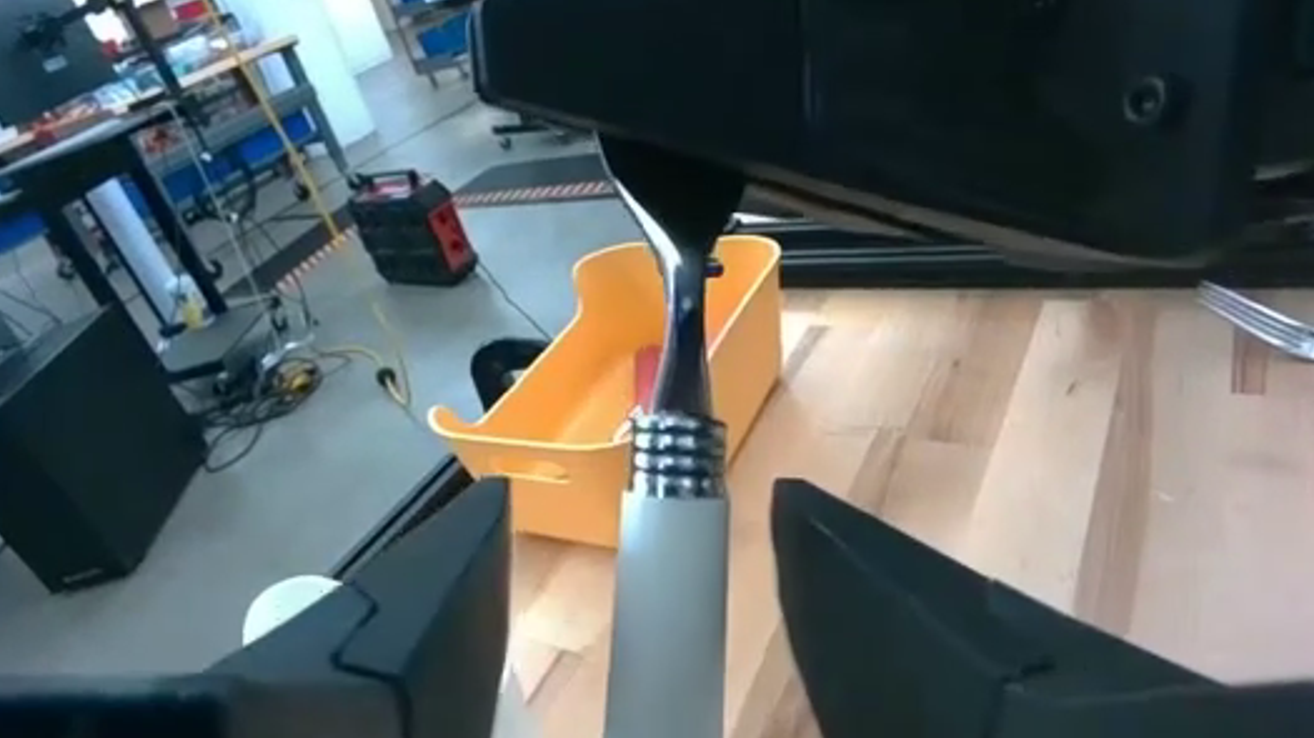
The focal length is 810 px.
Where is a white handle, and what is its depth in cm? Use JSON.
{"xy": [667, 674], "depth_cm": 9.7}
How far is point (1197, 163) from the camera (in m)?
0.082
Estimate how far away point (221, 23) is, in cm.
440.2
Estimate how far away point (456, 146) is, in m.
4.879
